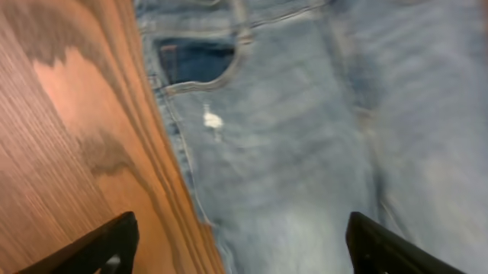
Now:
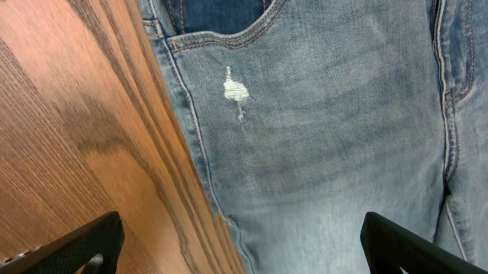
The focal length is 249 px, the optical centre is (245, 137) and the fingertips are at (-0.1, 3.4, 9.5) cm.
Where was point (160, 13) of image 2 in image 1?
[160, 71]
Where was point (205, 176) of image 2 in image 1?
[192, 187]
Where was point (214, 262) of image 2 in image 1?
[202, 272]
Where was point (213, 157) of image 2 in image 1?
[198, 171]
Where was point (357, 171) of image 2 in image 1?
[310, 178]
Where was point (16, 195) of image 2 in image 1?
[33, 217]
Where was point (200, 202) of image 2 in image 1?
[188, 214]
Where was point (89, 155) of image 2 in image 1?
[99, 177]
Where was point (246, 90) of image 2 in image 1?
[220, 120]
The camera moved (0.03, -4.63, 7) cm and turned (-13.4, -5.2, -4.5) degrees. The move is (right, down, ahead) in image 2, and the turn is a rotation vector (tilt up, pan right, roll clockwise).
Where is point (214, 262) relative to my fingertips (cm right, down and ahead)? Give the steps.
Same point in image 1: (202, 272)
Lens distortion: small
With the camera's turn undone = (202, 272) rotated by (13.4, 5.2, 4.5) degrees = (221, 200)
Disparity in y = 200 − 262 = -62 px
Pixels from centre = 200 − 137 = 63 px
Depth = (focal length × move down − pixels from centre × move ahead) / disparity = (249 × (-4.63) − 63 × 7) / (-62) = (-1152.87 − 441) / (-62) = -1593.87 / (-62) = 25.7 cm
Right of the camera = (x − centre x) × depth / focal length = (214 − 245) × 25.7 / 249 = -3.2 cm
Down from the camera = (y − centre y) × depth / focal length = (262 − 137) × 25.7 / 249 = 12.9 cm
Offset = (right, down, depth) − fingertips = (-3.2, 12.9, 25.7) − (-0.1, 3.4, 9.5) = (-3.1, 9.5, 16.2) cm
Would the fingertips close on that exact spot? no
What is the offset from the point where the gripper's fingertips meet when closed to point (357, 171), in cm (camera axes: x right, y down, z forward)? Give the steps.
Same point in image 1: (310, 178)
Lens distortion: small
With the camera's turn undone = (310, 178) rotated by (13.4, 5.2, 4.5) degrees = (333, 126)
Disparity in y = 126 − 171 = -45 px
Pixels from centre = 126 − 137 = -11 px
Depth = (focal length × move down − pixels from centre × move ahead) / disparity = (249 × (-4.63) − (-11) × 7) / (-45) = (-1152.87 − (-77)) / (-45) = -1075.87 / (-45) = 23.9 cm
Right of the camera = (x − centre x) × depth / focal length = (357 − 245) × 23.9 / 249 = 10.8 cm
Down from the camera = (y − centre y) × depth / focal length = (171 − 137) × 23.9 / 249 = 3.3 cm
Offset = (right, down, depth) − fingertips = (10.8, 3.3, 23.9) − (-0.1, 3.4, 9.5) = (10.9, -0.1, 14.4) cm
Would the fingertips close on that exact spot? no
